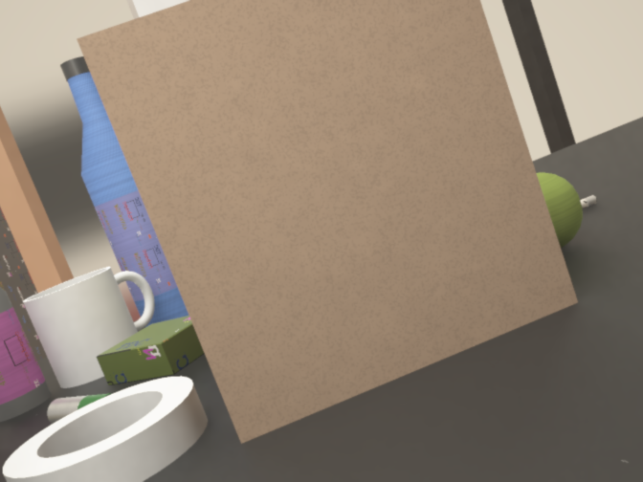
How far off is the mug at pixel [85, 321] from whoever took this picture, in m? 0.647 m
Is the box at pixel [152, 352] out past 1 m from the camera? No
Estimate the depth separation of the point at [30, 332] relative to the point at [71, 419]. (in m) 2.138 m
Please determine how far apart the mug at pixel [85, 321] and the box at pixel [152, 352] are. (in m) 0.114 m
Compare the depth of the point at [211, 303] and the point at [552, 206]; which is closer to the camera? The point at [211, 303]
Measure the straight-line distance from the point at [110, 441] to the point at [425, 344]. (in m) 0.175 m
